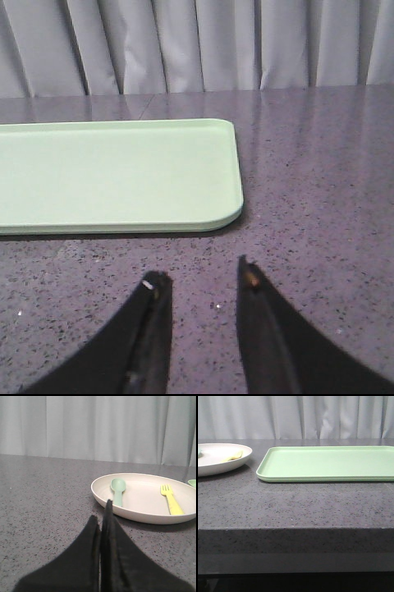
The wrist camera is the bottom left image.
### Any idea how far the small pale yellow plastic fork at (170, 501) is from the large round cream plastic plate at (149, 514)? Reply in plain English.
The small pale yellow plastic fork at (170, 501) and the large round cream plastic plate at (149, 514) are 4.6 inches apart.

### Guess how far the spot at pixel (146, 405) is from the lens. Reply in plain English.
The picture puts the spot at pixel (146, 405) at a depth of 26.5 inches.

### Distance between the pale grey-green spoon at (117, 489) and the spot at pixel (172, 477) please
Reply in plain English.
distance from the pale grey-green spoon at (117, 489) to the spot at pixel (172, 477) is roughly 9.8 inches

### Could you check which is nearer to the camera, the large round cream plastic plate at (149, 514) or the small pale yellow plastic fork at (170, 501)? Reply in plain English.
Comparing the large round cream plastic plate at (149, 514) with the small pale yellow plastic fork at (170, 501), the nearer to the camera is the large round cream plastic plate.

### If you measured straight from the spot at pixel (190, 448) to the spot at pixel (140, 406) with a ruler, what would you get? Reply in plain English.
The direct distance between the spot at pixel (190, 448) and the spot at pixel (140, 406) works out to 9.7 inches.

### Check if the pale grey-green spoon at (117, 489) is closer to camera than the spot at pixel (172, 477).
yes

### What's the camera's distance to the spot at pixel (108, 440)? Reply in plain English.
The z-distance from the camera to the spot at pixel (108, 440) is 28.6 inches.

### Find the distance between the spot at pixel (174, 500) and the camera. Reply in plain English.
The camera sees the spot at pixel (174, 500) at a depth of 15.5 inches.

